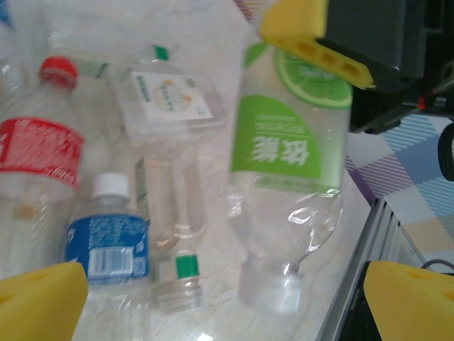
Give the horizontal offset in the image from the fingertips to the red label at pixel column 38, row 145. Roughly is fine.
13 centimetres left
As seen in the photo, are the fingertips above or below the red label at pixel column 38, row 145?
below
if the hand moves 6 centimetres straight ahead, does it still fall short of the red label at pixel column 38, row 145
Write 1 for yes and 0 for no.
1
